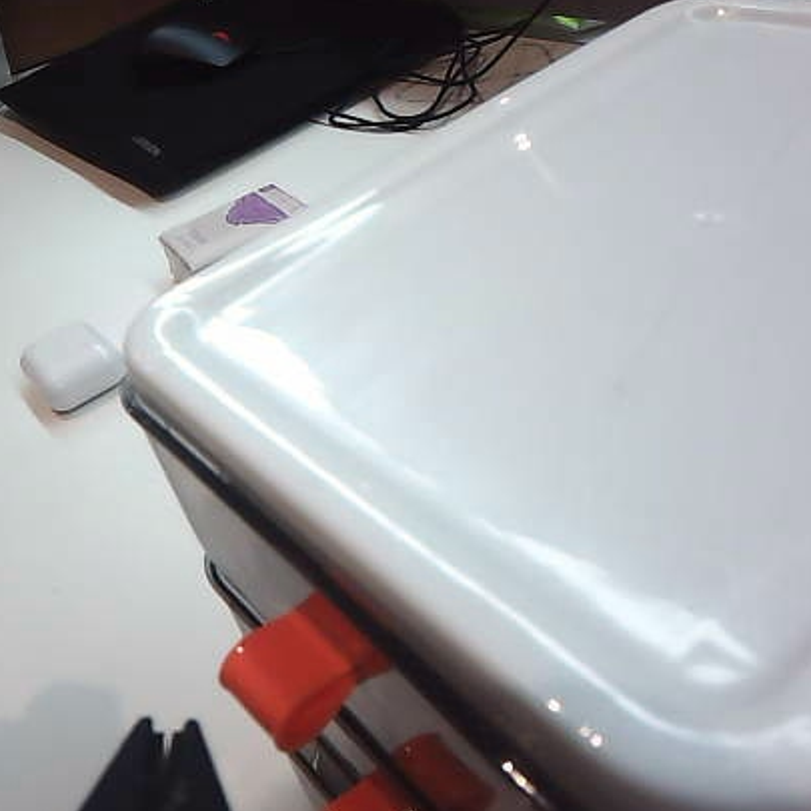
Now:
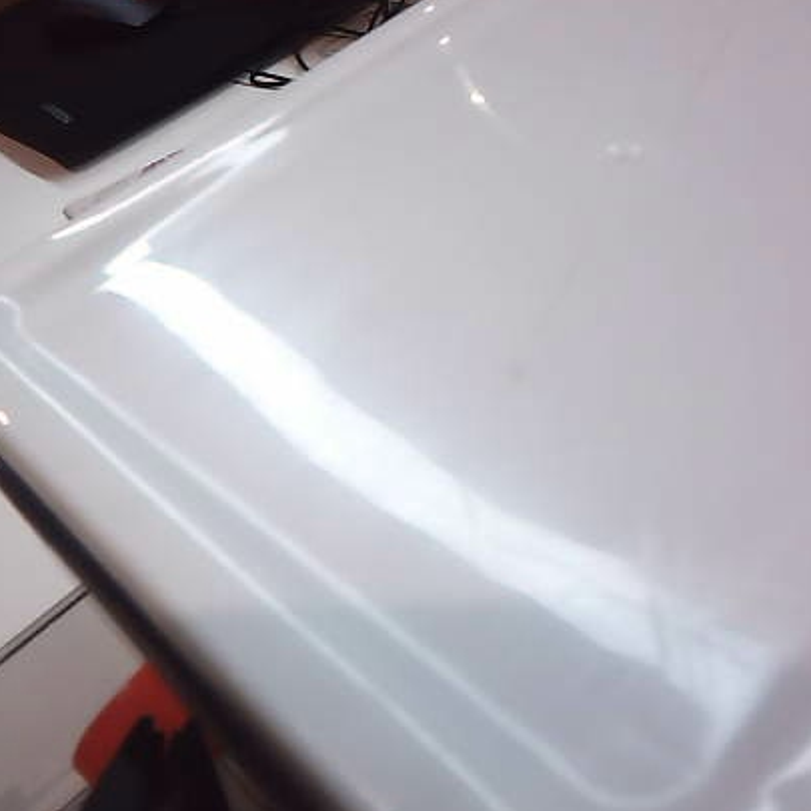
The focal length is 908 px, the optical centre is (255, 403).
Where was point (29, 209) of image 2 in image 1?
[120, 236]
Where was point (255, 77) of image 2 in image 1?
[334, 117]
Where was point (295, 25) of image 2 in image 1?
[373, 71]
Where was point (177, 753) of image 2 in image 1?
on the gripper
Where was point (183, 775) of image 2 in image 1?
on the gripper
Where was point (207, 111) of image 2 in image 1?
[288, 149]
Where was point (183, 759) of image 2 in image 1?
on the gripper
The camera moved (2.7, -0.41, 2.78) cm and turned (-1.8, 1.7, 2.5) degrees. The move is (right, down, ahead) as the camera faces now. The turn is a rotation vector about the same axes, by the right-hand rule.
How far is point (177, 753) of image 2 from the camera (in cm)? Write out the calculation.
Same point in image 1: it moves with the camera, so can't triangulate
Depth by eye ~ 9.0 cm
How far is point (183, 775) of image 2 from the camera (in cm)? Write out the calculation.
Same point in image 1: it moves with the camera, so can't triangulate
Depth by eye ~ 8.6 cm
